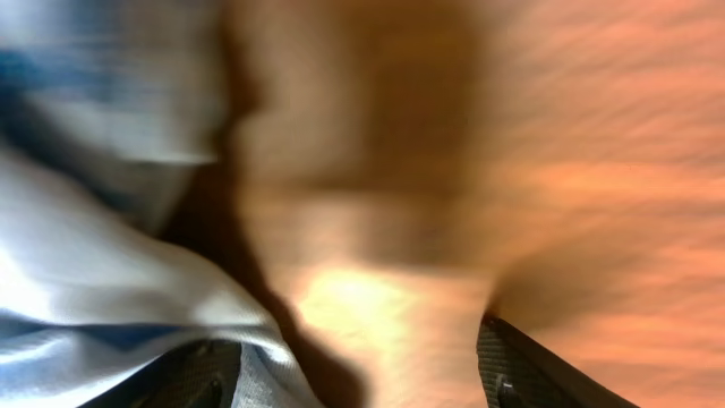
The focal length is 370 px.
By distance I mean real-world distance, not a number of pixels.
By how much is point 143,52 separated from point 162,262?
0.045 metres

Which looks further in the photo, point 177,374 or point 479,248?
point 479,248

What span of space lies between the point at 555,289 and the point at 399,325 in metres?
0.039

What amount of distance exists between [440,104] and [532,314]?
5.8cm

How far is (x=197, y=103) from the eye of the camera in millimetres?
75

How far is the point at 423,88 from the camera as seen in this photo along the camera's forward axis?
72 mm

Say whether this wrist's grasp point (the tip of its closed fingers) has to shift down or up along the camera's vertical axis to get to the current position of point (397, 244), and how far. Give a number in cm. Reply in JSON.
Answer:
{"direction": "up", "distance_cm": 2.5}

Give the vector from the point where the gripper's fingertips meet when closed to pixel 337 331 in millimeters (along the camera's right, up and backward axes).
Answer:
(-6, 0, -3)

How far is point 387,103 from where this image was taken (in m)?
0.073

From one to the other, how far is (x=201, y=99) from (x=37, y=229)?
1.76 inches

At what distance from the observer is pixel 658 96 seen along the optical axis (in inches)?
2.74

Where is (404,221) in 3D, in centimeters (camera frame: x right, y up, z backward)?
(1.0, -0.4, -8.4)

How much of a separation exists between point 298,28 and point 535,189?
0.192ft

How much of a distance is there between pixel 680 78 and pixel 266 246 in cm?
9.1

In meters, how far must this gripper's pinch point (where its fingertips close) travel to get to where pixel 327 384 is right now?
0.023

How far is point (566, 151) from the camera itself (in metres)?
0.075

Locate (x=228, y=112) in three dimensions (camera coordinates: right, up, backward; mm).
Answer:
(-27, 19, -76)

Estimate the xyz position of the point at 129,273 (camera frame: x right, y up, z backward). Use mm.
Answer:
(-52, -16, -82)

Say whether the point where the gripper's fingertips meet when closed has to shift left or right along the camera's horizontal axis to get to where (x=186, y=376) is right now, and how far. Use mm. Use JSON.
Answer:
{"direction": "left", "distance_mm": 31}

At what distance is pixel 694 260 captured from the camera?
0.083 meters

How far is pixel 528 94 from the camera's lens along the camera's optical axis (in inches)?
2.79

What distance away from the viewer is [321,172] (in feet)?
0.263

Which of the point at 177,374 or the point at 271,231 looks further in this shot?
the point at 271,231

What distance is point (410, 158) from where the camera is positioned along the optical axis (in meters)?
0.078
